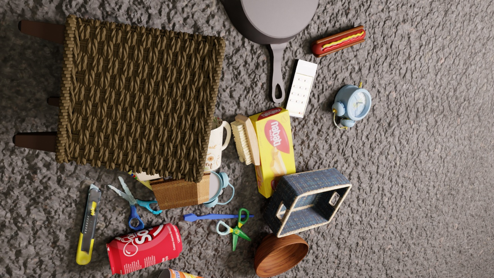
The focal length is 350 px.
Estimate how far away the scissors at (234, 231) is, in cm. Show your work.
Edge pixels: (216, 232), (249, 211)
True size across the view ≈ 9.3 cm
Size in pixels = sqrt((249 - 216)^2 + (232 - 211)^2) = 39 px
Distance = focal length * true size / size in pixels = 350 * 9.3 / 39 = 83.5 cm
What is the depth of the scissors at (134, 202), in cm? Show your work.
Edge pixels: (117, 177), (144, 226)
True size across the view ≈ 11.5 cm
Size in pixels = sqrt((144 - 117)^2 + (226 - 177)^2) = 56 px
Distance = focal length * true size / size in pixels = 350 * 11.5 / 56 = 71.9 cm
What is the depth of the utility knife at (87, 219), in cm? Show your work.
Edge pixels: (96, 186), (82, 264)
True size across the view ≈ 15.7 cm
Size in pixels = sqrt((96 - 82)^2 + (264 - 186)^2) = 79 px
Distance = focal length * true size / size in pixels = 350 * 15.7 / 79 = 69.6 cm
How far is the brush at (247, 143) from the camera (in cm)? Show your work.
Edge pixels: (240, 114), (251, 163)
True size across the view ≈ 11.2 cm
Size in pixels = sqrt((251 - 240)^2 + (163 - 114)^2) = 50 px
Distance = focal length * true size / size in pixels = 350 * 11.2 / 50 = 78.4 cm
